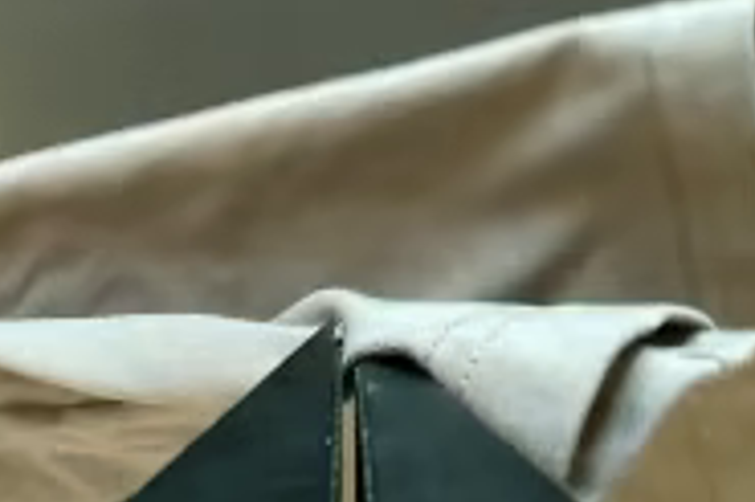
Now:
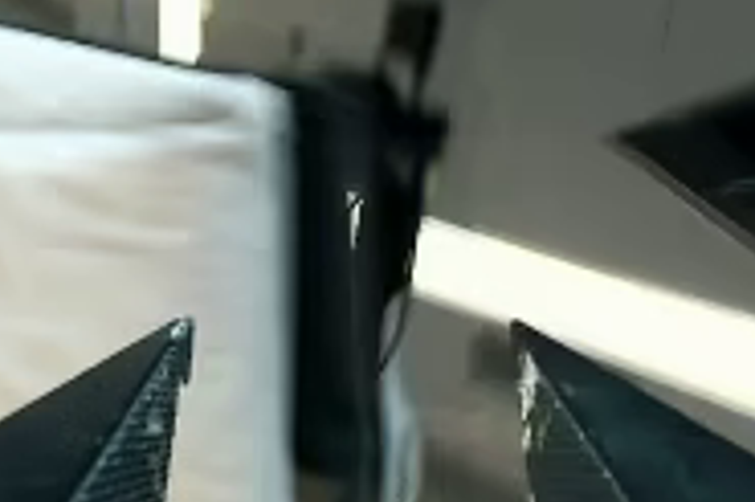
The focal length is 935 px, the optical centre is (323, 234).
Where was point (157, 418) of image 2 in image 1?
on the gripper
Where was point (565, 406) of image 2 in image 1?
on the gripper
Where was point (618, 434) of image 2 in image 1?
on the gripper
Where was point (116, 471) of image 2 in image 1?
on the gripper
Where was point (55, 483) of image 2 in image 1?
on the gripper
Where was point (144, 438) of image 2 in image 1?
on the gripper
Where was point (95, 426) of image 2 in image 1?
on the gripper
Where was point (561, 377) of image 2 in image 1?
on the gripper
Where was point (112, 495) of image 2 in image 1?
on the gripper
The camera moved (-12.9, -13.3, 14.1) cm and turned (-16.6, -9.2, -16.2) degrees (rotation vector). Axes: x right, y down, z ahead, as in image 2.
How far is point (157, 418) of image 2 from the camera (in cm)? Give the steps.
Match in image 1: it moves with the camera, so can't triangulate
Estimated depth ≈ 15.0 cm
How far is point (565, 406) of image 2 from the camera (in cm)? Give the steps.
Match in image 1: it moves with the camera, so can't triangulate
Estimated depth ≈ 13.8 cm
